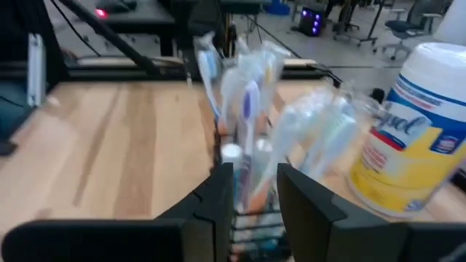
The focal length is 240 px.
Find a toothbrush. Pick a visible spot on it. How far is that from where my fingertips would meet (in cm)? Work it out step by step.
Where the fingertips would meet: at (255, 172), depth ≈ 10.9 cm
Toothbrush: at (207, 69), depth ≈ 25.5 cm
Ahead = object depth - fingertip depth = 25.5 - 10.9 = 14.6 cm
Right of the fingertips ≈ -3.7 cm
Down from the fingertips ≈ -8.6 cm
Total distance = √(ahead² + right² + down²) = √(14.6² + (-3.7)² + (-8.6)²) = 17.3 cm
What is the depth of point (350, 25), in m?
4.832
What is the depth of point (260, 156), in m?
0.178
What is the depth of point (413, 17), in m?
3.765
